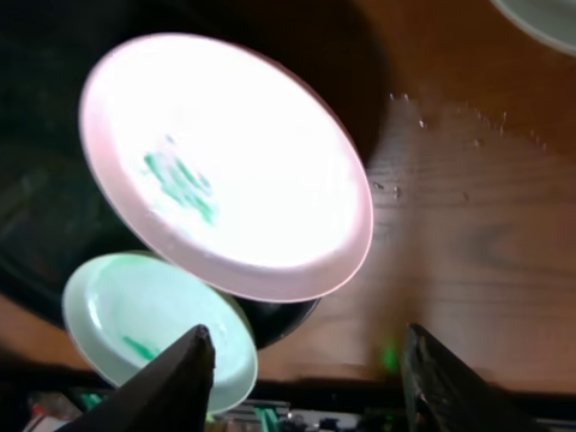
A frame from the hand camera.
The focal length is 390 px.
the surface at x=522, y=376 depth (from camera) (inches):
12.9
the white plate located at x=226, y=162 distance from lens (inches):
9.9
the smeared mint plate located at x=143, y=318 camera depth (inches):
14.4
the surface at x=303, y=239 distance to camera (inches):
11.0
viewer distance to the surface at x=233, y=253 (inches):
11.8
